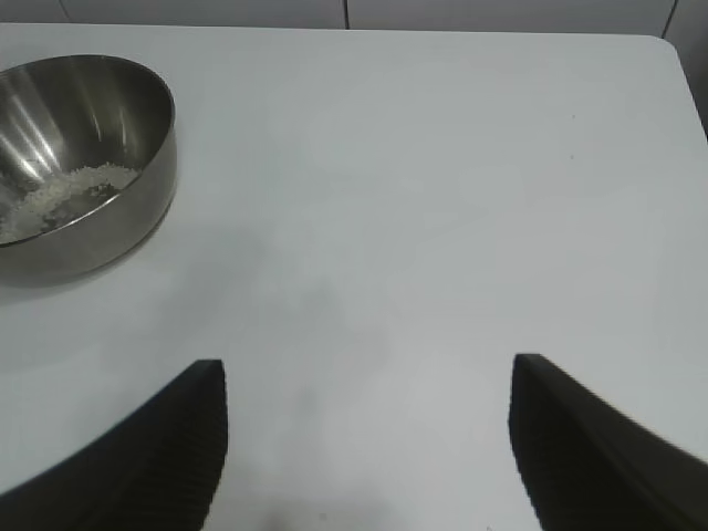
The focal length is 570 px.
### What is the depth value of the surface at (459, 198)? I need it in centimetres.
Measured from the camera, the surface at (459, 198) is 40.6 centimetres away.

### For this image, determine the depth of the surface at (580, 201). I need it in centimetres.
The surface at (580, 201) sits 40.1 centimetres from the camera.

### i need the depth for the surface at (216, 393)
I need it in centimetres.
The z-distance from the camera to the surface at (216, 393) is 11.2 centimetres.

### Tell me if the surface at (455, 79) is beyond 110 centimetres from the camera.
No

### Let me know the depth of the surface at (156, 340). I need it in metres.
The range from the camera to the surface at (156, 340) is 0.328 metres.

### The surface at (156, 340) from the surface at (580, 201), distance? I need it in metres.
In the real scene, the surface at (156, 340) and the surface at (580, 201) are separated by 0.295 metres, point to point.

